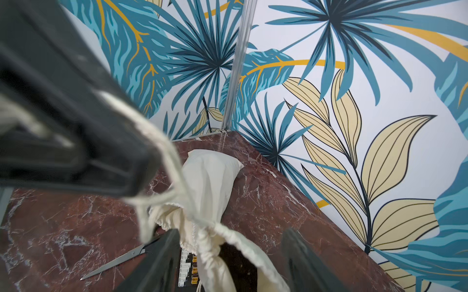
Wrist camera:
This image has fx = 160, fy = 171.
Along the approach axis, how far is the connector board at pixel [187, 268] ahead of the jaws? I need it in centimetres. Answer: 11.9 centimetres more.
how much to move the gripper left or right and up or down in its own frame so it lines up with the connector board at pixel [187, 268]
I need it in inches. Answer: Go 3.3 inches to the left and 10.0 inches down.
